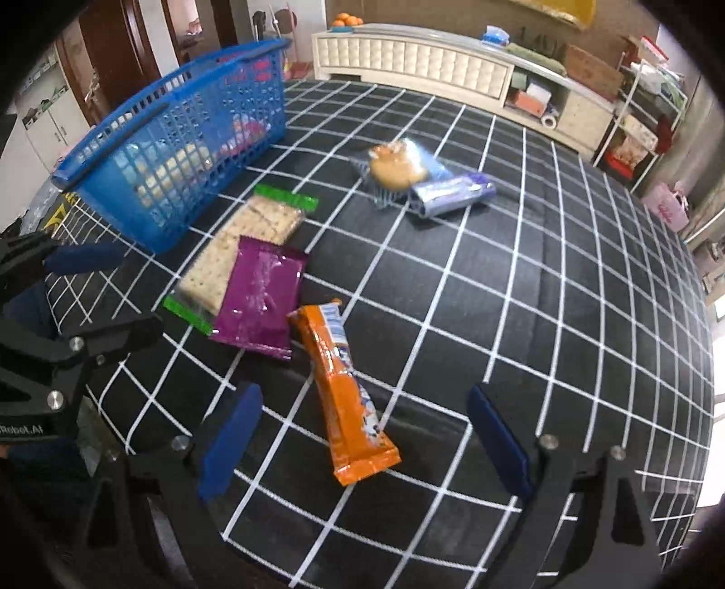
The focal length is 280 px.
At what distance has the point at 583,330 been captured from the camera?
0.17 metres

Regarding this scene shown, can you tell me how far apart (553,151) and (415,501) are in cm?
45.1

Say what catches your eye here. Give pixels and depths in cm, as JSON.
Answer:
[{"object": "blue basket", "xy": [181, 150], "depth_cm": 16.4}, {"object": "blue-silver pack", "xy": [453, 193], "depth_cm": 20.7}, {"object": "purple pack", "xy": [261, 299], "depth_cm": 17.0}, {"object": "orange pack", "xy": [345, 390], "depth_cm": 13.3}, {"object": "wrapped bun", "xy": [397, 166], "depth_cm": 21.8}]

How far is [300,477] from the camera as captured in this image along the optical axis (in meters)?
0.14

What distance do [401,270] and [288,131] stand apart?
24.7 centimetres

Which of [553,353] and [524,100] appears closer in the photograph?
[553,353]

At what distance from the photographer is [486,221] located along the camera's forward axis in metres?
0.22

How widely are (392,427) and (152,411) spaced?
17.1cm

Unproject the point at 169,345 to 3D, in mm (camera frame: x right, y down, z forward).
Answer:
(-146, 28, 170)

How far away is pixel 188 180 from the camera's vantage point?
191 mm

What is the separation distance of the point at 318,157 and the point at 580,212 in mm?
300

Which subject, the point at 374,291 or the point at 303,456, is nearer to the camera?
the point at 303,456

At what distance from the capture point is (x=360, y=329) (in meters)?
0.18

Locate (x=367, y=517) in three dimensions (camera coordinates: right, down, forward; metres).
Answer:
(0.002, 0.119, 0.126)

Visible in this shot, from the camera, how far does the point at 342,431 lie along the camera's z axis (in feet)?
0.41

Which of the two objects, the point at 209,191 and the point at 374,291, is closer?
the point at 374,291

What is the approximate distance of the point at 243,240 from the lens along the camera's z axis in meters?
0.18

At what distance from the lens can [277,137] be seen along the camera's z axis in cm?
27.6
